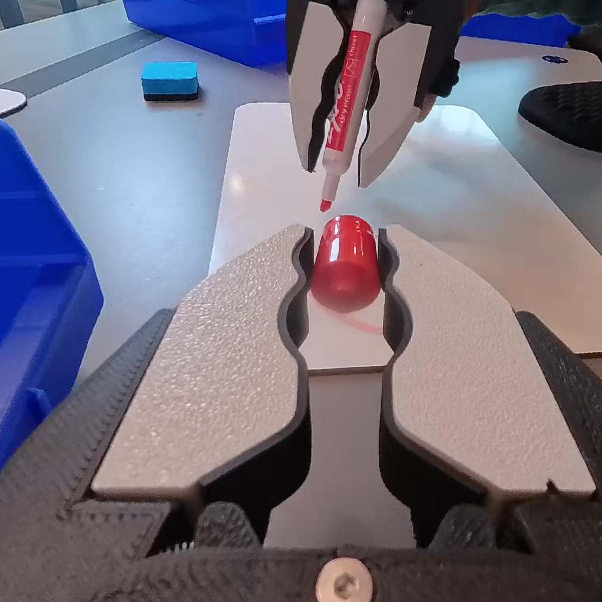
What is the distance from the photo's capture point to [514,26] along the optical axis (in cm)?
64.0

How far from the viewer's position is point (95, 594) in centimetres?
5.4

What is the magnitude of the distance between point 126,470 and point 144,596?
0.064 ft

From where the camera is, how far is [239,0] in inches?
18.88

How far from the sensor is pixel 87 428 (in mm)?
76

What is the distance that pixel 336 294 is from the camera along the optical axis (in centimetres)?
12.1

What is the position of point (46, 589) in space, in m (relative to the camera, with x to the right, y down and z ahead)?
(-0.028, 0.032, 0.059)

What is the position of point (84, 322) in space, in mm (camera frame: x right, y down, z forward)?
(-78, 6, 186)

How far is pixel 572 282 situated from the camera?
25.2 cm

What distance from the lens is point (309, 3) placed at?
0.829 ft

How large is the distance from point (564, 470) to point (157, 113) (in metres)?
0.44

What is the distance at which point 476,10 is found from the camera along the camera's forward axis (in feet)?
0.93

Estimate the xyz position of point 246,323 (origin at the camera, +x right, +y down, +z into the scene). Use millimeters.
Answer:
(-10, 4, 93)

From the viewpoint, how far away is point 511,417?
0.07 meters
